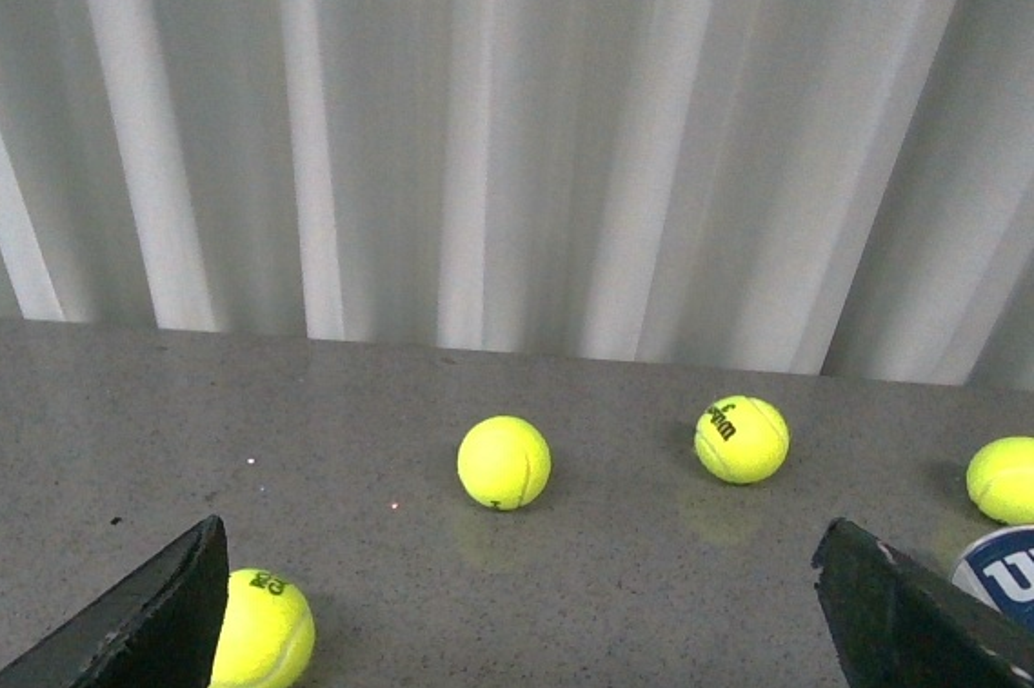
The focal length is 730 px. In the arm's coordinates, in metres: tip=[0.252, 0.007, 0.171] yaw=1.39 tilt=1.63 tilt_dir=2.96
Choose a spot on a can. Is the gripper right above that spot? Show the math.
Can: at (994, 567)
Where the gripper would land: below the image
Gap right in the image ≈ 0.274 m
Gap up in the image ≈ 0.209 m
Image right, in the arm's axes = (cos(yaw), sin(yaw)) = (cos(1.39), sin(1.39)) = (0.180, 0.984)
Image up, in the arm's axes = (-sin(yaw), cos(yaw)) = (-0.984, 0.180)
Move = gap right * image right + gap up * image up = 0.274 * (0.180, 0.984) + 0.209 * (-0.984, 0.180) = (-0.156, 0.307) m
Goal = tip + move = (0.252, 0.007) + (-0.156, 0.307) = (0.096, 0.314) m
Length of the move = sqrt((-0.156)^2 + 0.307^2) = 0.344 m
Lined up (within 0.02 m)? 0.344 >= 0.02, so no
